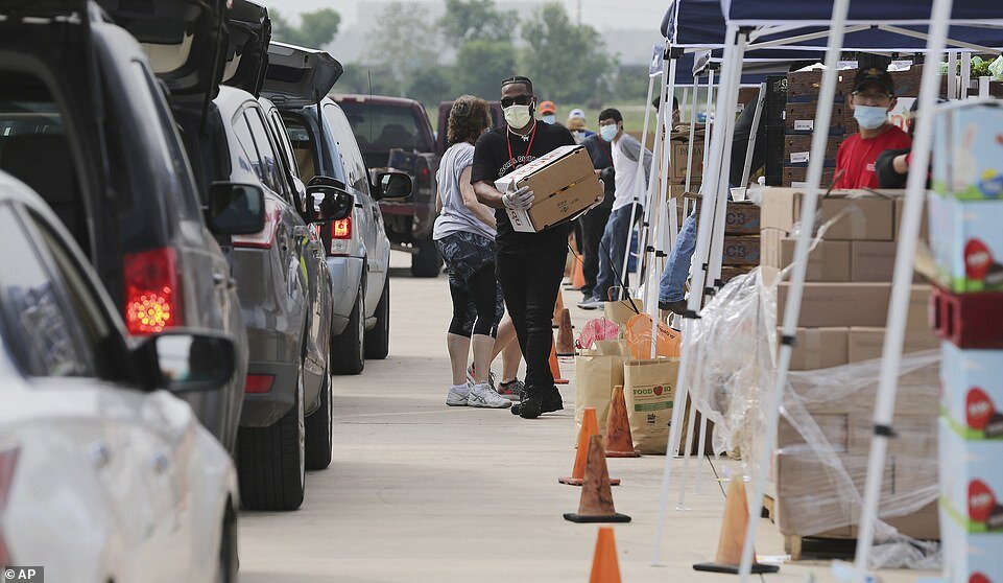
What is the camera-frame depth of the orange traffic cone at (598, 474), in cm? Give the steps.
Edge pixels: (597, 434), (597, 523)
True size parallel to the image plane ≈ 40.7 cm
Size in the image = 523 - 434 = 89 px
Focal length ≈ 3460 px
Depth = focal length * true size / size in the image = 3460 * 40.7 / 89 = 1582.3 cm
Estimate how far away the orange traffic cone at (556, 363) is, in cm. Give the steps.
Edge pixels: (553, 341), (568, 383)
True size parallel to the image plane ≈ 35.4 cm
Size in the image = sqrt((568 - 553)^2 + (383 - 341)^2) = 45 px
Depth = focal length * true size / size in the image = 3460 * 35.4 / 45 = 2721.9 cm
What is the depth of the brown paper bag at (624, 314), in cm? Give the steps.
Edge pixels: (603, 312), (642, 313)
True size parallel to the image plane ≈ 30.7 cm
Size in the image = sqrt((642 - 603)^2 + (313 - 312)^2) = 39 px
Depth = focal length * true size / size in the image = 3460 * 30.7 / 39 = 2723.6 cm
